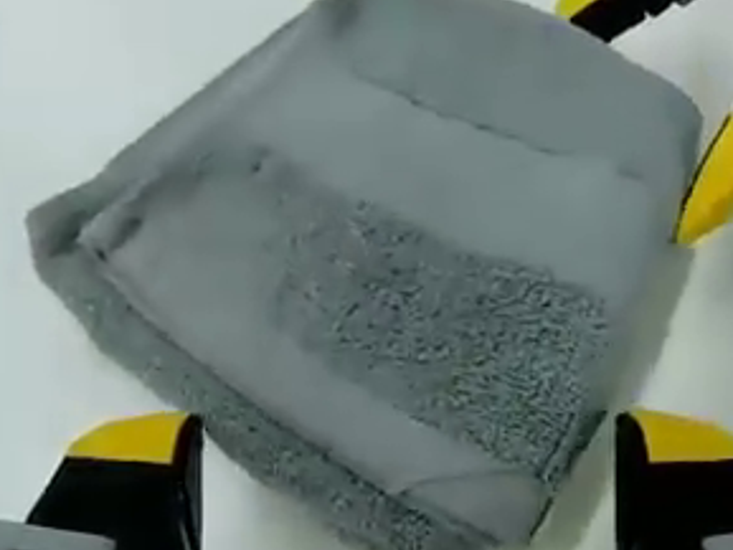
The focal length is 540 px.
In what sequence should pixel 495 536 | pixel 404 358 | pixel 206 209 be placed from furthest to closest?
pixel 206 209, pixel 404 358, pixel 495 536

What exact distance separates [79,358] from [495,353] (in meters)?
0.14

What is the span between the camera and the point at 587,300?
139 mm

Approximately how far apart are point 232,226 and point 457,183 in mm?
71

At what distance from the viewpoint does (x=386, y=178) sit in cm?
16.4

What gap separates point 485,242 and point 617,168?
5.4cm

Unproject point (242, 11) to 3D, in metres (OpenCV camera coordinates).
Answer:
(-0.075, -0.147, 0.276)

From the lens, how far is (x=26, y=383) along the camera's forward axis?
0.564 feet

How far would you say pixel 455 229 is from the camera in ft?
0.50

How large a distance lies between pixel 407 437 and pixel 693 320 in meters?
0.11

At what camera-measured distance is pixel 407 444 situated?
12.7 cm

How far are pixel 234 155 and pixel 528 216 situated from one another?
3.77 inches

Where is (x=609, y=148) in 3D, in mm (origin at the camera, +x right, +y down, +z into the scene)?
(81, -41, 163)

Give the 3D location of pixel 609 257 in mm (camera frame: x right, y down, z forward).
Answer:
(70, -3, 144)

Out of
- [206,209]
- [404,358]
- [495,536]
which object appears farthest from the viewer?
[206,209]

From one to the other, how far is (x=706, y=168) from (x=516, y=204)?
0.200 ft

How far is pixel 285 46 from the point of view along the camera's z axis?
0.19 meters

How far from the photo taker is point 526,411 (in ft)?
0.42

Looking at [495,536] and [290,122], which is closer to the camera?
[495,536]

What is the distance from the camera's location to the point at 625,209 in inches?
5.95

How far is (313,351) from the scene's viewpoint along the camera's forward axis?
0.466 feet

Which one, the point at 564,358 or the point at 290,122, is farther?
the point at 290,122

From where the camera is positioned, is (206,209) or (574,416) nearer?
(574,416)
